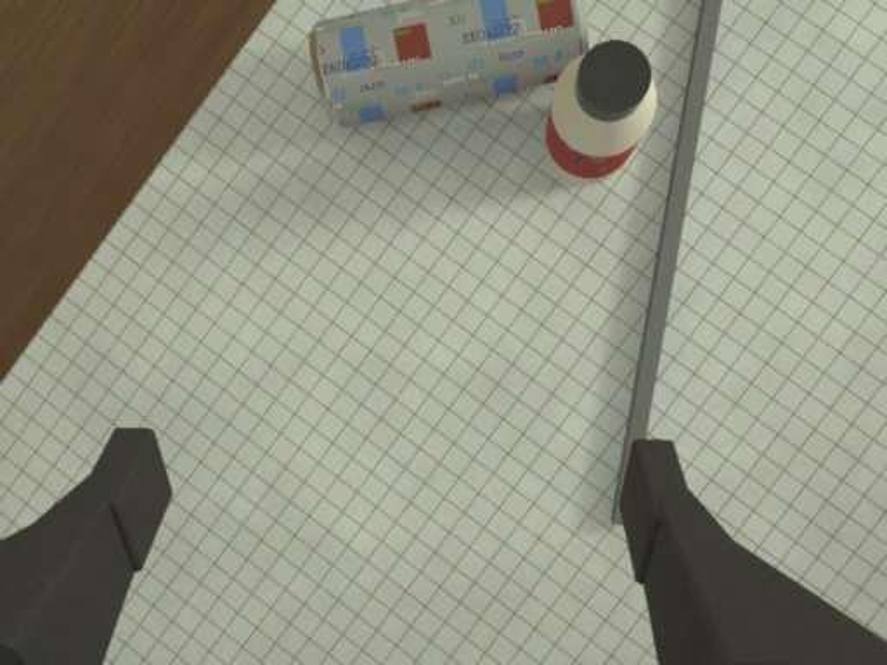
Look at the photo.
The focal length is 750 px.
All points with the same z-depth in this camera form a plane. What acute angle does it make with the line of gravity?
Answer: Approximately 85 deg
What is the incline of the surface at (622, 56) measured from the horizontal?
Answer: Approximately 0 deg
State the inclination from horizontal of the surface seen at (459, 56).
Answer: Approximately 31 deg
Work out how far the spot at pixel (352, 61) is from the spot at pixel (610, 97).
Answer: Approximately 5.1 inches
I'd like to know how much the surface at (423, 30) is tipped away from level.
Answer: Approximately 3 deg
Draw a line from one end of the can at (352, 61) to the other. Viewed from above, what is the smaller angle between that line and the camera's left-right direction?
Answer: Approximately 11 deg
